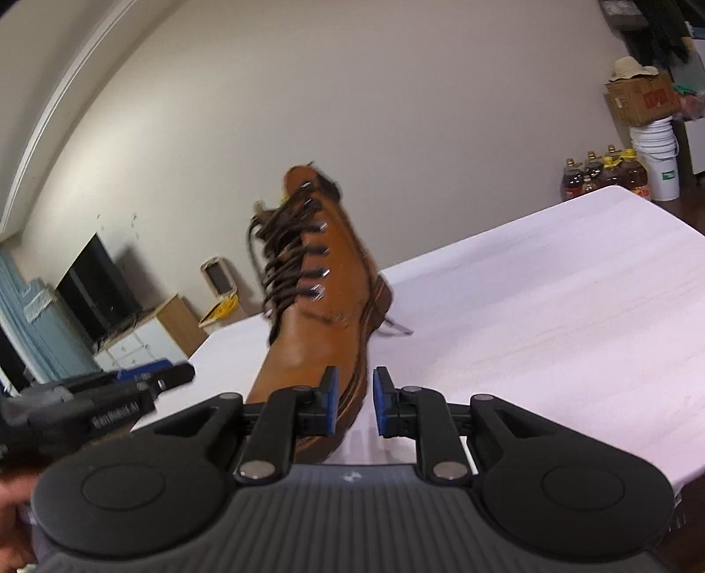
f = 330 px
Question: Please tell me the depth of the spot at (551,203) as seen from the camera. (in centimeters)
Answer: Around 160.7 cm.

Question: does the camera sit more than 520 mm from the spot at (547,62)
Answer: yep

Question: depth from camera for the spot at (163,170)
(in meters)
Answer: 1.705 m.

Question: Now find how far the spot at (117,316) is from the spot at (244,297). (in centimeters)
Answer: Roughly 120.5 cm in a straight line.

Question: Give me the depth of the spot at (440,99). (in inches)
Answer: Somewhere near 55.2 in.

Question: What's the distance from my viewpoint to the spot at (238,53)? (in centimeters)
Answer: I'd say 131.9 cm.

